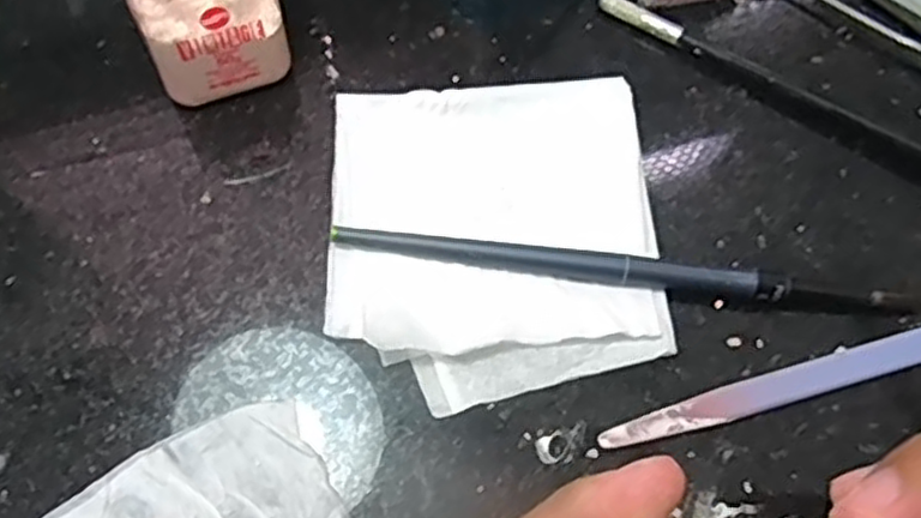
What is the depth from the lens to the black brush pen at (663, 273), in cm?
23.1
